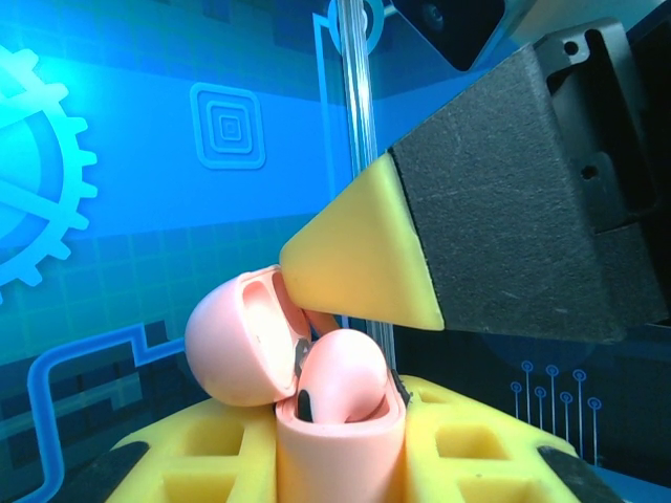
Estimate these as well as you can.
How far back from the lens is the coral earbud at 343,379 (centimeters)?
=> Approx. 6.9 cm.
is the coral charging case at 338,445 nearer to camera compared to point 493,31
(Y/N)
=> Y.
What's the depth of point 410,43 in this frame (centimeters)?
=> Approx. 69.1 cm.
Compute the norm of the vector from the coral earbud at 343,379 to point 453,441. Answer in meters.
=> Approx. 0.021 m.
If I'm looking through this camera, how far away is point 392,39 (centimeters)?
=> Approx. 71.1 cm.
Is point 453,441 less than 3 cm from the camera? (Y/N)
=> N.
